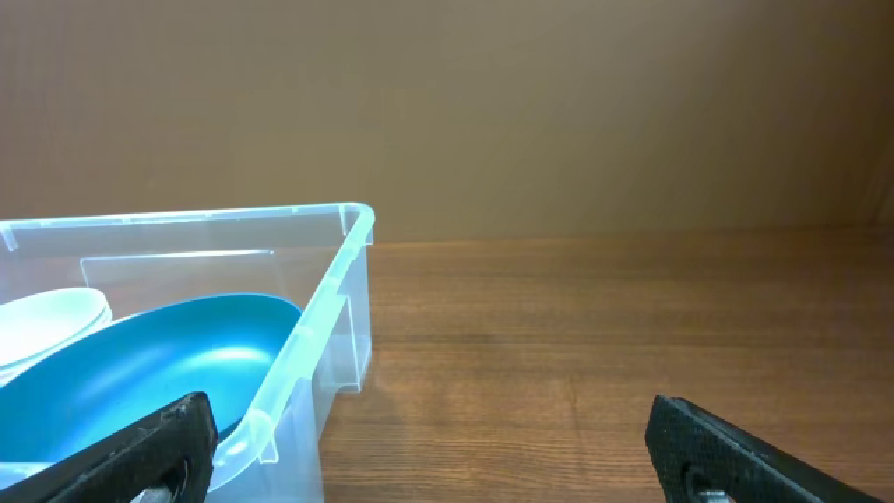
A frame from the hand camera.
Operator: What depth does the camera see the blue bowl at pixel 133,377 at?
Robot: 35 centimeters
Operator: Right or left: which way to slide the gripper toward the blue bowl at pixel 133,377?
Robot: left
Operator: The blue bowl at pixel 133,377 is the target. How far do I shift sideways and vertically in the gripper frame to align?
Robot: left by 24 centimeters and down by 17 centimeters
